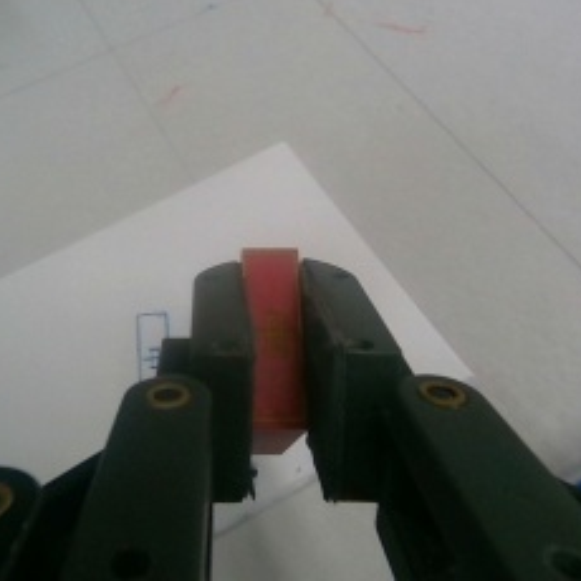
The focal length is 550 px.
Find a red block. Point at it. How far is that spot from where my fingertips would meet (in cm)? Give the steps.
Where the fingertips would meet: at (264, 309), depth: about 11.2 cm
Red block: at (271, 263), depth: about 11.2 cm
Ahead = object depth - fingertip depth = 11.2 - 11.2 = 0.0 cm
Right of the fingertips: about 0.1 cm
Down from the fingertips: about -0.9 cm
Total distance = sqrt(ahead^2 + right^2 + down^2) = sqrt(0.0^2 + 0.1^2 + (-0.9)^2) = 0.9 cm
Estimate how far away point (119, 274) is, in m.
0.186
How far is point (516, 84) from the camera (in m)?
0.209
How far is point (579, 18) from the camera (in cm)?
22.3
